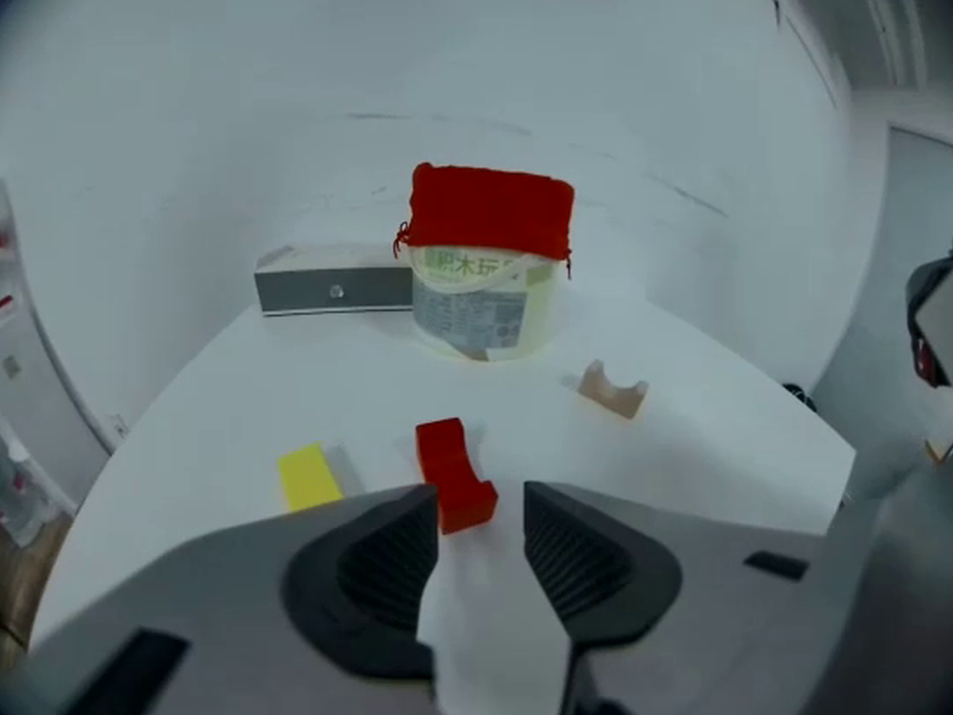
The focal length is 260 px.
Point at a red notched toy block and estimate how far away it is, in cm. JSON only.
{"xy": [453, 472], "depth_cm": 14.2}
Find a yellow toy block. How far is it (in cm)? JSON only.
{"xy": [312, 476], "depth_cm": 13.3}
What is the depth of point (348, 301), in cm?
34.9
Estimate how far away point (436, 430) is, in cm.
15.8
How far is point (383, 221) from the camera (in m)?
0.429
